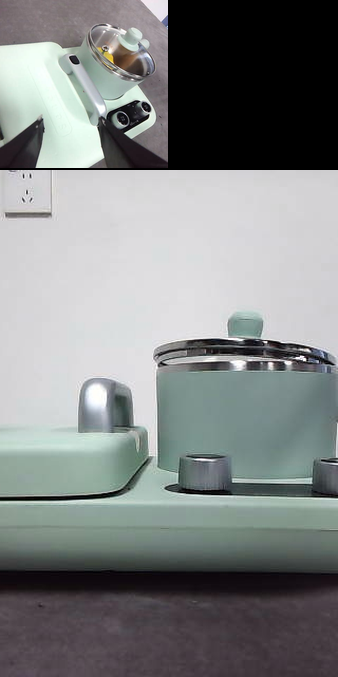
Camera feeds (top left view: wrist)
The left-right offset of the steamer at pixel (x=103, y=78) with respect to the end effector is 6.4 cm right.
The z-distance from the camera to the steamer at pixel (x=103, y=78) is 31.3 cm.
